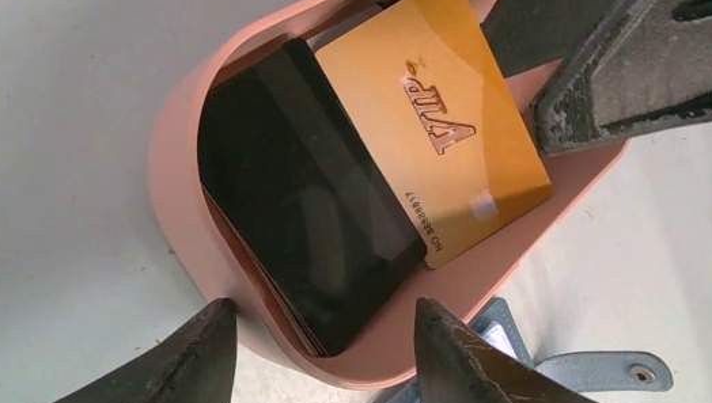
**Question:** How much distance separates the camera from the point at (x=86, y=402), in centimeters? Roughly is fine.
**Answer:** ~8 cm

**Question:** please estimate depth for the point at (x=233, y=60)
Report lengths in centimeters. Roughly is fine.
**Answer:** ~16 cm

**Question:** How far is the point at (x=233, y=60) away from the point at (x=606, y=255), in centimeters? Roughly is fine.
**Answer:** ~22 cm

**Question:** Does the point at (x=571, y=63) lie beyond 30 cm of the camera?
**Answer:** no

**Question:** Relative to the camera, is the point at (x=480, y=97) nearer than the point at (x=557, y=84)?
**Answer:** no

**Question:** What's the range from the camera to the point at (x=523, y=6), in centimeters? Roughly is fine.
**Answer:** ~20 cm

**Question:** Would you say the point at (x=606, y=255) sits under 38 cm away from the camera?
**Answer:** yes

